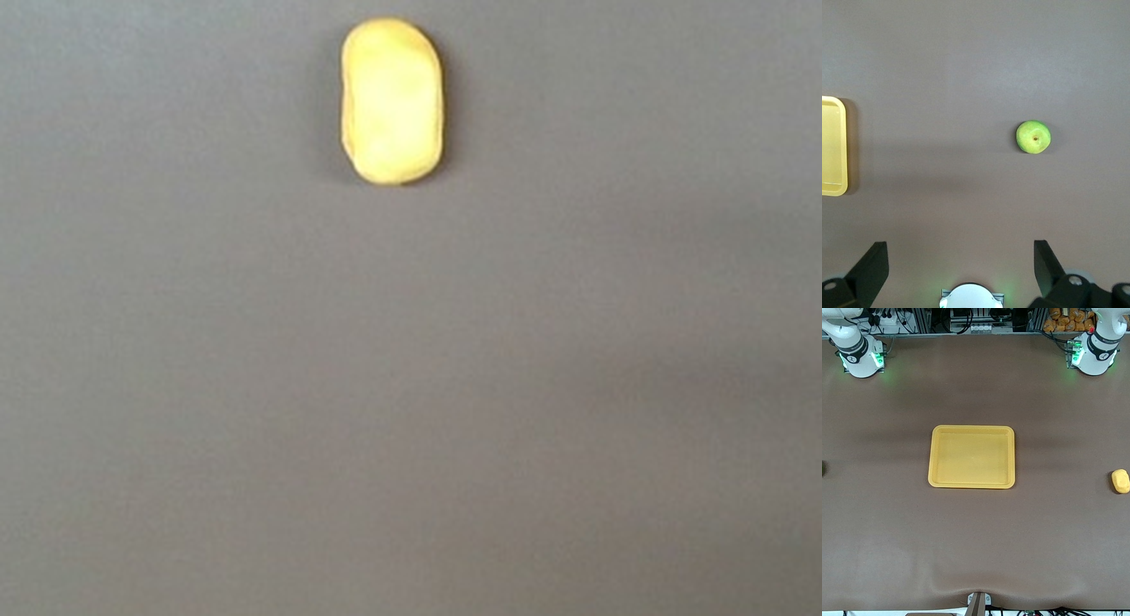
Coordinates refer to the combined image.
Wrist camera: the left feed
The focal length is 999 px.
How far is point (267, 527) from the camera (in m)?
0.67
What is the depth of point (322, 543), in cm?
67.0
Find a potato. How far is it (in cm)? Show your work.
Position in the image: (391, 101)
Edge pixels: (393, 19), (393, 186)
Size in pixels = 186 − 19 = 167 px
Actual size ≈ 9.3 cm
Depth = focal length × actual size ÷ size in pixels = 999 × 9.3 ÷ 167 = 55.6 cm
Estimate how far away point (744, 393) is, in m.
0.64
